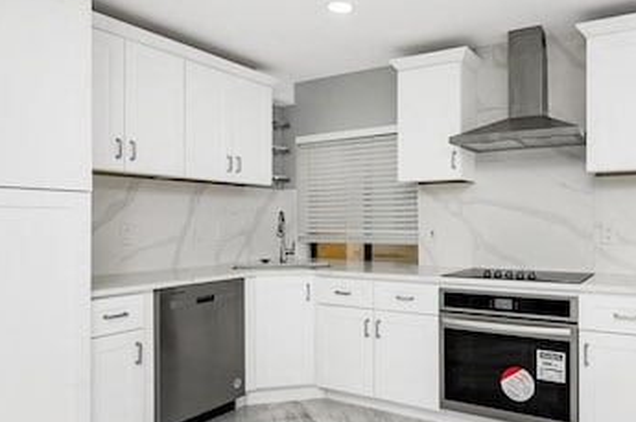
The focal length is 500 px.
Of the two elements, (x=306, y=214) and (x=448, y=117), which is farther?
(x=306, y=214)

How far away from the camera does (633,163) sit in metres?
2.42

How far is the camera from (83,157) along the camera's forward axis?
8.00 ft

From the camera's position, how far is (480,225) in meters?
3.33

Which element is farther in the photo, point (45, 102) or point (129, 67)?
point (129, 67)

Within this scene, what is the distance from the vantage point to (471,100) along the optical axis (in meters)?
3.28

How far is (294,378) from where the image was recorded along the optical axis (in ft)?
11.2

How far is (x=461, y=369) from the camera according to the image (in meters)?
2.75

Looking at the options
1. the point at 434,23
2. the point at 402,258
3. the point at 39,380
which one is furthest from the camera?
the point at 402,258

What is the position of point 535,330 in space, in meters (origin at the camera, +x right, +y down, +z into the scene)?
(1.15, 0.63, 2.46)

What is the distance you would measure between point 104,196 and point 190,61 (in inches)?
39.1

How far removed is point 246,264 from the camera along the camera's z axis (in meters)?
3.84

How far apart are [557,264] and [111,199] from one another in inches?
112

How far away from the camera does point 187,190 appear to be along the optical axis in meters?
3.84

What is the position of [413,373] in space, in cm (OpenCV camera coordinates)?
(60, 99, 297)

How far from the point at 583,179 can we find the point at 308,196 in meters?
2.28

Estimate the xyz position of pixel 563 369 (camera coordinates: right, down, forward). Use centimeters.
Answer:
(126, 82, 238)

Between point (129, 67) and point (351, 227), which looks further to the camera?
point (351, 227)

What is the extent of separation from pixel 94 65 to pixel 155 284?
120 centimetres

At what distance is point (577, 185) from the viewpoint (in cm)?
289

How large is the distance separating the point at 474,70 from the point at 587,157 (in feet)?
3.44

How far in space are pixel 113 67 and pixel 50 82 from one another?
68 centimetres

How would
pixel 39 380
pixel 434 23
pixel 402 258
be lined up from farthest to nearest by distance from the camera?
pixel 402 258
pixel 434 23
pixel 39 380
